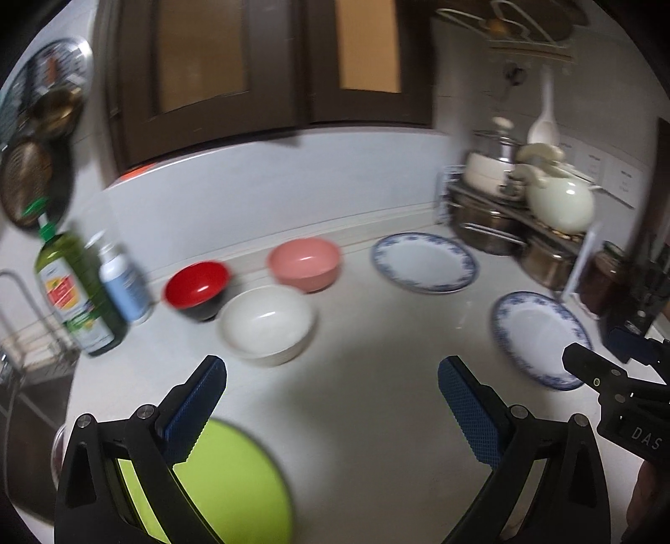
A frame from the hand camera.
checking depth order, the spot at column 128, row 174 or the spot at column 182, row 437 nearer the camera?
the spot at column 182, row 437

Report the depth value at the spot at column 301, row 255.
about 0.464 m

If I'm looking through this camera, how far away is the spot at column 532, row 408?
about 0.219 m

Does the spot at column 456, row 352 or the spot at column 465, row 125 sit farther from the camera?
the spot at column 465, row 125

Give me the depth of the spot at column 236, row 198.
about 0.405 m

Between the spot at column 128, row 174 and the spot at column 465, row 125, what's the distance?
about 0.747 m

